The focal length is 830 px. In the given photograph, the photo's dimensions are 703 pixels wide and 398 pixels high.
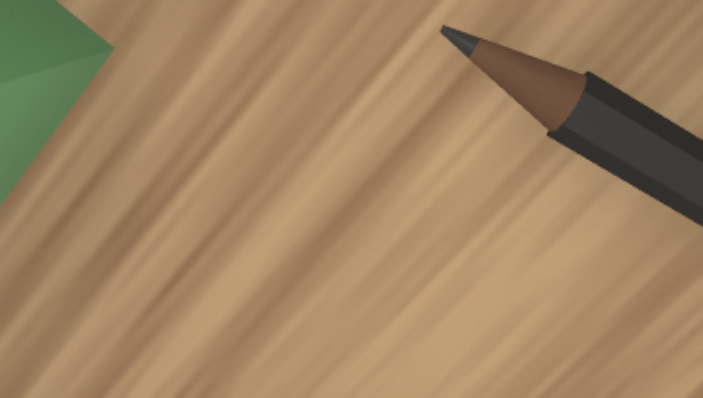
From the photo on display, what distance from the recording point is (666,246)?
122 millimetres

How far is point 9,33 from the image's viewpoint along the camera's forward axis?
0.309 feet

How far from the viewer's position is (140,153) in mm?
121

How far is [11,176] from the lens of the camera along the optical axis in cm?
11.6

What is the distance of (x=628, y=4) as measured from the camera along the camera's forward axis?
0.370 ft

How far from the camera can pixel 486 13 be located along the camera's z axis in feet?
0.374
